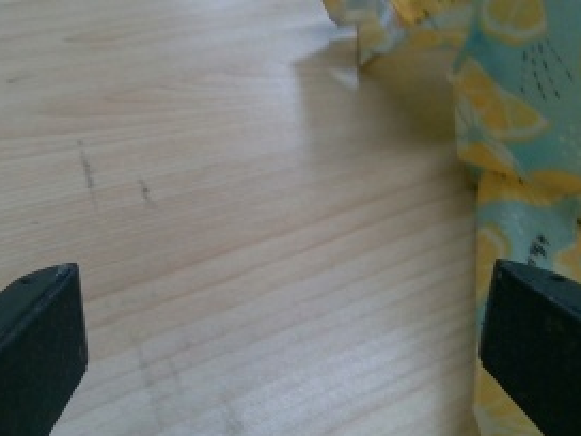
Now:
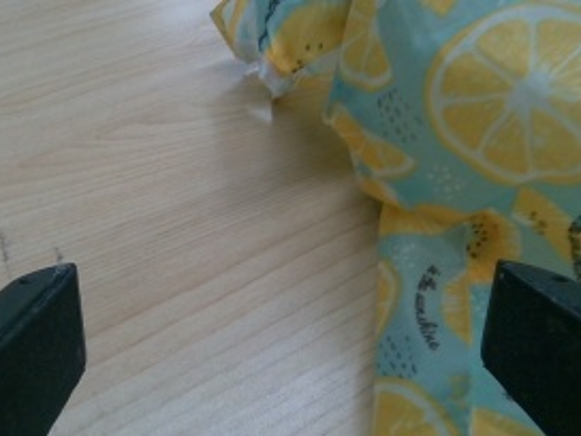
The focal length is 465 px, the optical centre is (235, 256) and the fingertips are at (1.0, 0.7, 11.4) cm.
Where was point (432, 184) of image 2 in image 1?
[562, 148]
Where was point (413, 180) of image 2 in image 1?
[539, 143]
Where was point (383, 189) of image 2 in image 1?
[497, 153]
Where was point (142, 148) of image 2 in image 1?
[227, 97]
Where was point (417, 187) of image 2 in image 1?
[542, 150]
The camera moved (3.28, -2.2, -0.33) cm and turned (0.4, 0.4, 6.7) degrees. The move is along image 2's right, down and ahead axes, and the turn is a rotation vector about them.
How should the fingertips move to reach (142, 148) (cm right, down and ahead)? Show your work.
In image 1: (227, 97)
Lens distortion: small
With the camera's turn undone = (227, 97) rotated by (-0.4, -0.4, -6.7) degrees = (206, 103)
Shift in x = 206 - 142 = 64 px
Pixels from centre = 206 - 235 = -29 px
Depth = (focal length × move right - pixels from centre × move ahead) / shift = (465 × 3.28 - (-29) × (-0.33)) / 64 = (1525.2 - 9.57) / 64 = 1515.63 / 64 = 23.7 cm
Right of the camera = (x - centre x) × depth / focal length = (142 - 235) × 23.7 / 465 = -4.7 cm
Down from the camera = (y - centre y) × depth / focal length = (148 - 256) × 23.7 / 465 = -5.5 cm
Offset = (right, down, depth) - fingertips = (-4.7, -5.5, 23.7) - (1.0, 0.7, 11.4) = (-5.7, -6.2, 12.3) cm
Between the fingers? no
